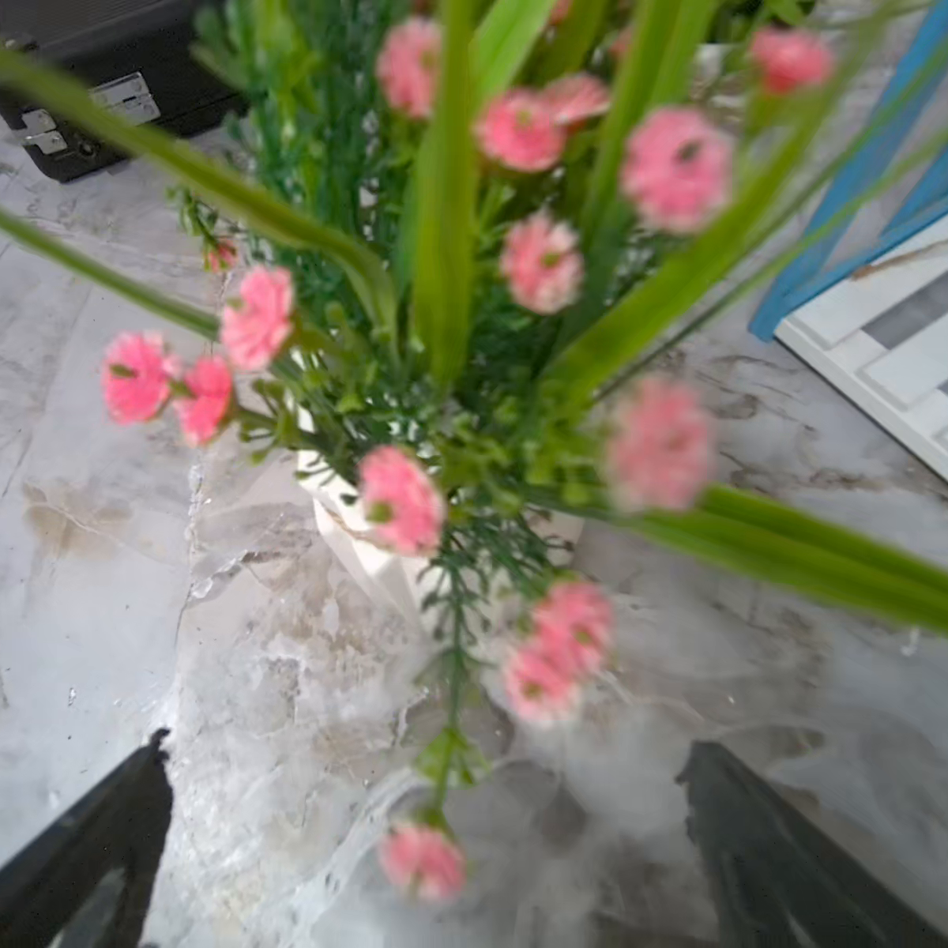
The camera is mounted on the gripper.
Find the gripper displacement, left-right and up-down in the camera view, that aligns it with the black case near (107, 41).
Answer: 7.3 inches left; 6.1 inches up
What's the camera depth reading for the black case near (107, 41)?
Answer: around 11.8 inches
